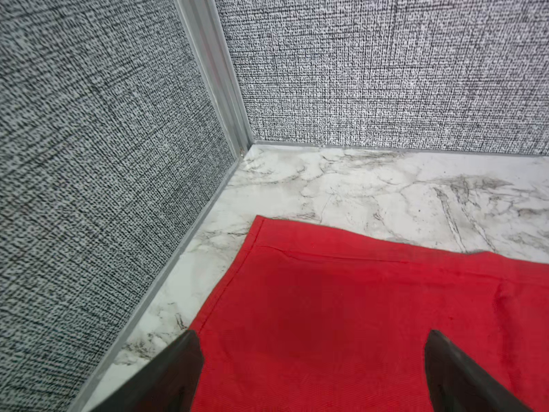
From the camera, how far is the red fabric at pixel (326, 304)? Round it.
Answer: 0.24 metres
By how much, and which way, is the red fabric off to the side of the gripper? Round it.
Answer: Right by 0.02 metres
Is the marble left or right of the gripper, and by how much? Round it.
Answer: Right by 0.29 metres
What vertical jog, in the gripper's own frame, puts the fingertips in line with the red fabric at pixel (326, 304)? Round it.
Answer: Down by 0.10 metres
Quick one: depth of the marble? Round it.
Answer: 0.29 metres
